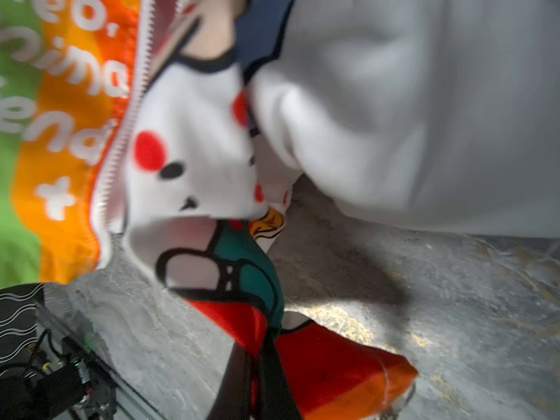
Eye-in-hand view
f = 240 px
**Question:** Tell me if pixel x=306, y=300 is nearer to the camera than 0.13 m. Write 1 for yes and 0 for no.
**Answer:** 0

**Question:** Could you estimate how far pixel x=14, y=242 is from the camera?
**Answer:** 134 mm

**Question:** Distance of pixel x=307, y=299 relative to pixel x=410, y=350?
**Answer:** 69 mm

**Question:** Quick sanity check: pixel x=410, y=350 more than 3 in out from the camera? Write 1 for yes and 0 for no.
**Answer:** 1

